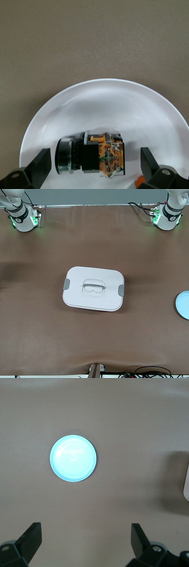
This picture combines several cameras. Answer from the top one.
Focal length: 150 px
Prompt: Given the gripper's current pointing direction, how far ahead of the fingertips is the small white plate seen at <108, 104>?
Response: 0.007 m

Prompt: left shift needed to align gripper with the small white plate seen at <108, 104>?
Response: no

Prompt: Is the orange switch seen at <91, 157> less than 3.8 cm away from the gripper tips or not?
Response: yes

